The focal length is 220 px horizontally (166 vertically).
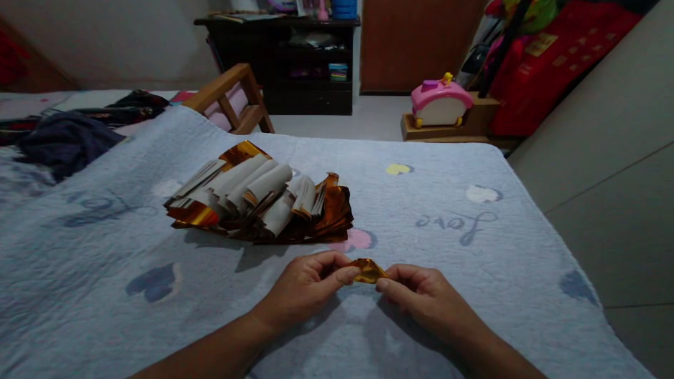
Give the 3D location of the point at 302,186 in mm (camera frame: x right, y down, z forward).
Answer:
(-48, -4, 318)

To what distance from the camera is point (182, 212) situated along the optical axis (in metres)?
0.297

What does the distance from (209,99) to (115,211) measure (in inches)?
18.48

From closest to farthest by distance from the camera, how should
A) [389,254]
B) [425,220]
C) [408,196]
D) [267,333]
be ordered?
[267,333]
[389,254]
[425,220]
[408,196]

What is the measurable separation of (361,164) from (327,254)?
1.017ft

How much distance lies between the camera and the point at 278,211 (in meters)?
0.302

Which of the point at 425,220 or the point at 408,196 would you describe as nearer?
the point at 425,220

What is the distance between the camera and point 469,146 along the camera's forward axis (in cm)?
55.3

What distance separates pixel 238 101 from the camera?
0.916m

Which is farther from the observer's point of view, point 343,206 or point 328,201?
point 328,201

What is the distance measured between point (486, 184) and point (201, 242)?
21.40 inches

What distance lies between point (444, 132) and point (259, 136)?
2.713 ft

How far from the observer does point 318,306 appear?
0.740 ft

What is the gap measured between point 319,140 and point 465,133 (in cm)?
79.8

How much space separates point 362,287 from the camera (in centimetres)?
29.5

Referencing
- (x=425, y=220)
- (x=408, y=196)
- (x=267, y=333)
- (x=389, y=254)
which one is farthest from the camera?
(x=408, y=196)

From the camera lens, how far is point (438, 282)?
0.224 meters

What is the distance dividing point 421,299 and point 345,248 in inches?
6.00

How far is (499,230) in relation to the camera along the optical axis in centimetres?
35.8

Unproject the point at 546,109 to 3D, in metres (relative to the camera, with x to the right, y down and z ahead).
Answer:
(0.794, -0.404, 0.814)

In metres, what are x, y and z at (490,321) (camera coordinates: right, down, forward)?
(0.192, 0.220, 0.254)

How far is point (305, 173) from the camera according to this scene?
48.8 cm
